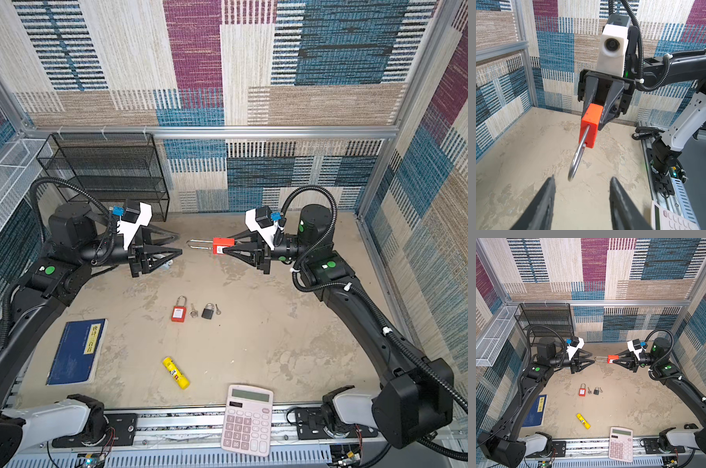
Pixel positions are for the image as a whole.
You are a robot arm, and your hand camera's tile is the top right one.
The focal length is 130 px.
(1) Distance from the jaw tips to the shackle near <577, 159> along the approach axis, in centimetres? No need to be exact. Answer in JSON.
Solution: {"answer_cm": 4}
